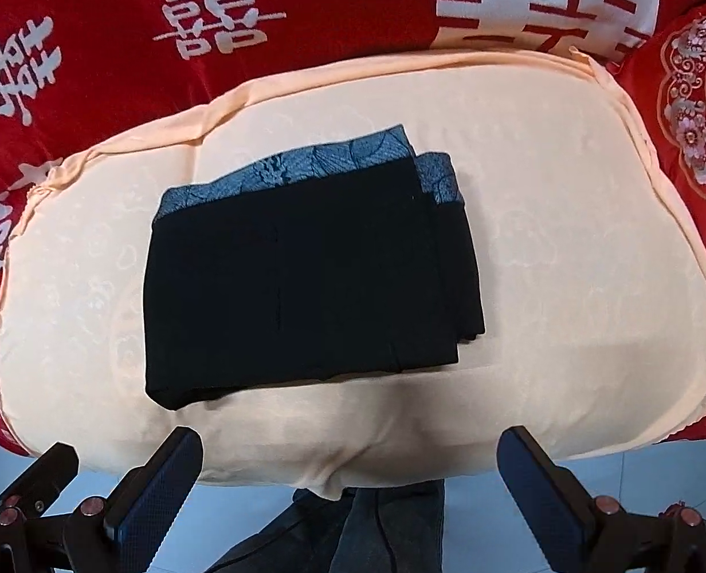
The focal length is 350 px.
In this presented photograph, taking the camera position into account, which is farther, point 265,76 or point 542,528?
point 265,76

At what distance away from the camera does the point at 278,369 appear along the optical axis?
0.801 ft

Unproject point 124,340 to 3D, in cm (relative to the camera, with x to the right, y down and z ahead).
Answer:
(-27.2, 5.7, 35.2)

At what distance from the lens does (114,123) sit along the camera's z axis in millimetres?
420

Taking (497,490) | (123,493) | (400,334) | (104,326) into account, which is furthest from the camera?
(497,490)

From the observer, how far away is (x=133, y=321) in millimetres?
358

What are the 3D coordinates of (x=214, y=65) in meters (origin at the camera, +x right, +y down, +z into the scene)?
(-0.181, -0.299, 0.375)

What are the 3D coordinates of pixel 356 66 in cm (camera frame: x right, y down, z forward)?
(0.5, -28.8, 39.3)

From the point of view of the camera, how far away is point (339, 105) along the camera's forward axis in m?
0.39

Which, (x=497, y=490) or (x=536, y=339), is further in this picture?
(x=497, y=490)

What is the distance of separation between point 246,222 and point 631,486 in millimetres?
1011

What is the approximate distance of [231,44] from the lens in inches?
13.63

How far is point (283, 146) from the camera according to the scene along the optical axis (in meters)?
0.38

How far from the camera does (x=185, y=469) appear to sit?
0.285 ft

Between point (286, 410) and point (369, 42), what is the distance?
0.44 metres

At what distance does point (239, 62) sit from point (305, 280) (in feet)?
1.11

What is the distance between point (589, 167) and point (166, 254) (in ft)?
1.45

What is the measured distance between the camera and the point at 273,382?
0.25 meters

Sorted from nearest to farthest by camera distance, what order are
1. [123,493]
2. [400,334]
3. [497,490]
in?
[123,493] < [400,334] < [497,490]

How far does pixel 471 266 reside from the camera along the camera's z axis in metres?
0.26

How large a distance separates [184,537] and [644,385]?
119.0 centimetres

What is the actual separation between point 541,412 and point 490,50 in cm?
44.5

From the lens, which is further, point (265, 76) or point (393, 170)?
point (265, 76)
